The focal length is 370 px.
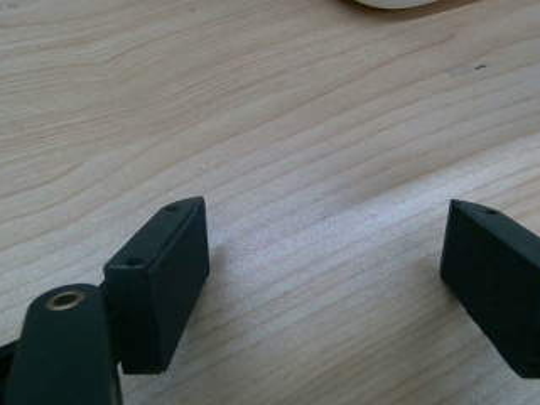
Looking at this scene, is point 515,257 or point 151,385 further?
point 151,385

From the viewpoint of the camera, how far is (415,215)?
0.115 meters

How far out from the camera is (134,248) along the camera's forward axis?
7.3 cm

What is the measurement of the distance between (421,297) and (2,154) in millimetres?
147

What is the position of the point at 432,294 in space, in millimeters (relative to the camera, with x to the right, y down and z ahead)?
(47, 26, 103)

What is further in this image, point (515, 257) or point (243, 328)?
point (243, 328)

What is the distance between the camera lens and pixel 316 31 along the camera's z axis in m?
0.158

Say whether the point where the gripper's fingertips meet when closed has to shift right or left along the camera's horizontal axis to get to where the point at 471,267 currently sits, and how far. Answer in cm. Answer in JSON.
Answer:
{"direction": "right", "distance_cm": 2.7}

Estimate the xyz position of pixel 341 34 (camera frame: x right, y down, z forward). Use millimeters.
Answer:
(31, -73, 157)

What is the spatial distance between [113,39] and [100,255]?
0.099 m

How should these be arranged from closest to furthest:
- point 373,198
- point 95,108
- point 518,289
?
1. point 518,289
2. point 373,198
3. point 95,108

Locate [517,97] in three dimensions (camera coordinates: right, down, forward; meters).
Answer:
(0.096, -0.041, 0.136)

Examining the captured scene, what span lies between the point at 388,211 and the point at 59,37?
0.507 ft

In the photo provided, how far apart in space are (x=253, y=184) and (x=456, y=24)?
120 mm

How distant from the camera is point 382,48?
5.98 inches

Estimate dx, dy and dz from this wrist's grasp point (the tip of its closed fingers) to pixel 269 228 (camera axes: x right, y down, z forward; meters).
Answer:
(-0.016, 0.001, 0.002)

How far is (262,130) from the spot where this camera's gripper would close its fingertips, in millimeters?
44

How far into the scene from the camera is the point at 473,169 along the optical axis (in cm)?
12.2

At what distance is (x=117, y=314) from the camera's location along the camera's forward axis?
0.226 ft

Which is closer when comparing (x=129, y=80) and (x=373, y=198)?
(x=373, y=198)

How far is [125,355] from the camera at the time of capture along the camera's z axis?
0.069 meters

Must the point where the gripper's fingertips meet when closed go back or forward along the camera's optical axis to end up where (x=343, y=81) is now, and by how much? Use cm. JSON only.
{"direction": "forward", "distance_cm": 3.1}

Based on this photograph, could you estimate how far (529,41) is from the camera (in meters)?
0.151

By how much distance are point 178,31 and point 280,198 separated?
0.094 metres

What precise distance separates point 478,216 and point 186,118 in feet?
0.338

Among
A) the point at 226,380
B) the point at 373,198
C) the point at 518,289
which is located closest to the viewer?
the point at 518,289

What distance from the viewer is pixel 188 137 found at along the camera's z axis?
0.133 m
